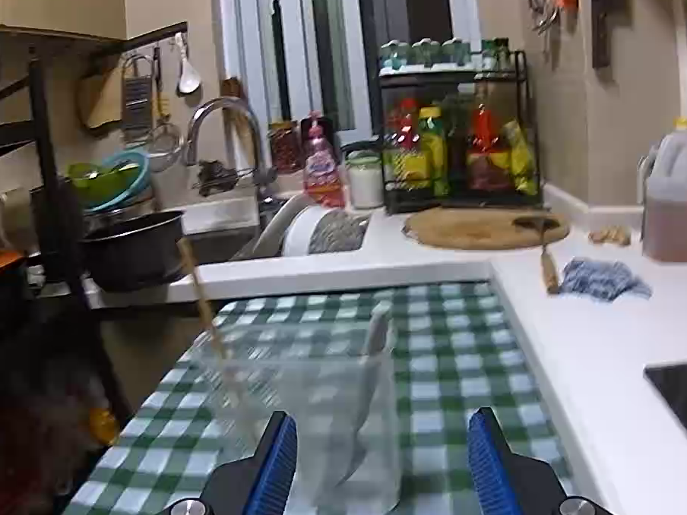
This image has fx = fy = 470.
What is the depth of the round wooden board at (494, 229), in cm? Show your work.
Physical size ~ 33.6 cm
Opposite edges: (404, 228), (569, 230)
Size in the image = sqrt((569 - 404)**2 + (230 - 228)**2) = 165 px
Distance = focal length * physical size / size in the image = 470 * 33.6 / 165 = 95.7 cm
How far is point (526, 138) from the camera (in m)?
1.077
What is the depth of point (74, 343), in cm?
86.1
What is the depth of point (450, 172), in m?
1.176
